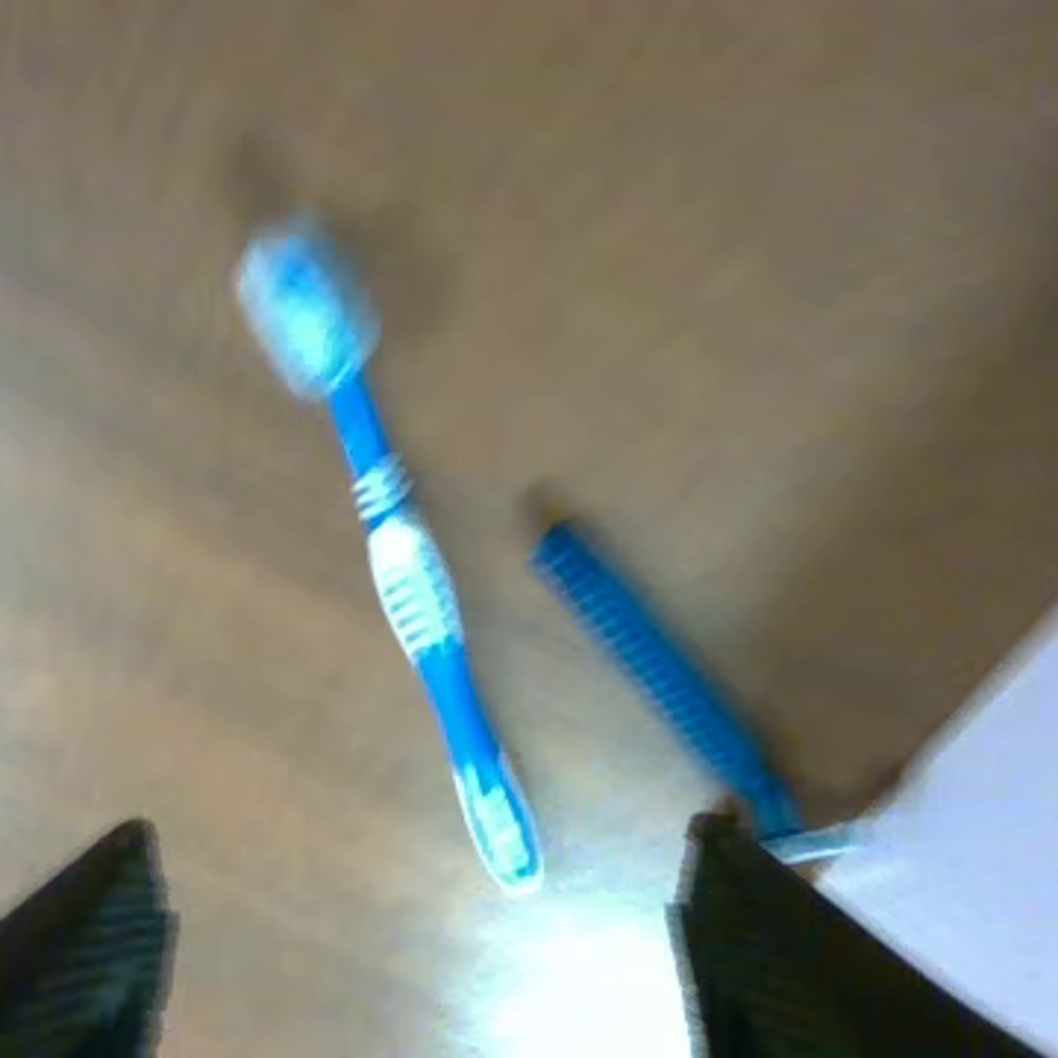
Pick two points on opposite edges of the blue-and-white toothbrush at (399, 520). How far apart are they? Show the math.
Real size ~ 17.9 cm
Edges: (272, 227), (537, 839)
Size in the image = sqrt((537 - 272)**2 + (839 - 227)**2) = 667 px
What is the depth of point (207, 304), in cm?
23.6
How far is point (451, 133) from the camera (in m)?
0.225
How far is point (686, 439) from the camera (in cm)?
24.2
